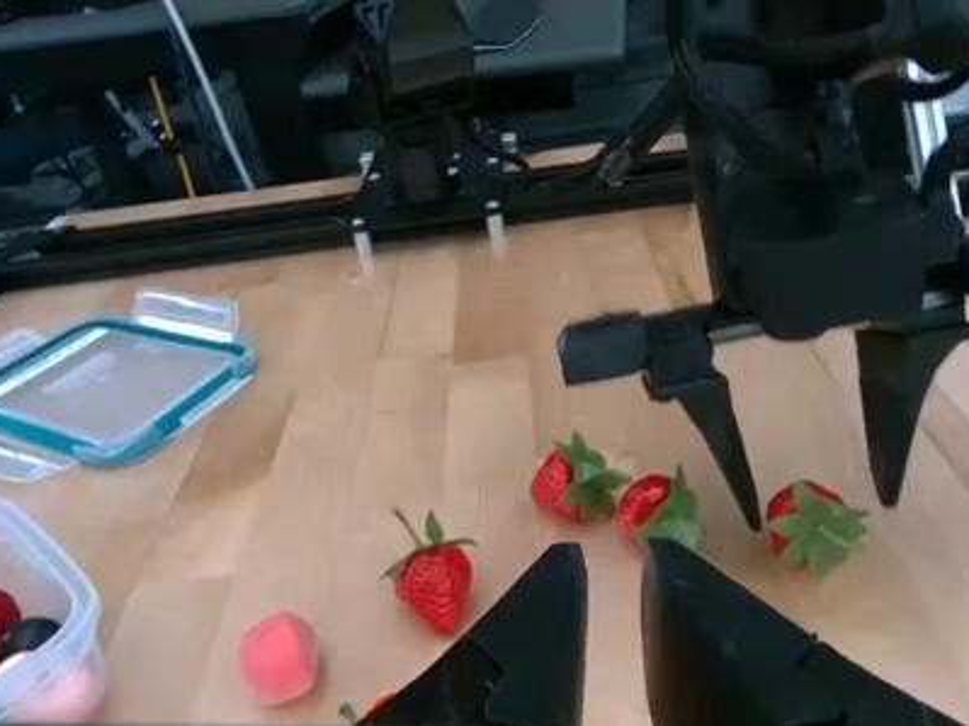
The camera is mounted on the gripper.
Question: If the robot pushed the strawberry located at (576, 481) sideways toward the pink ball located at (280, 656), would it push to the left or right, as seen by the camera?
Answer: left

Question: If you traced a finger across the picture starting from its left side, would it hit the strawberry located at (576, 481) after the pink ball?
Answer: yes

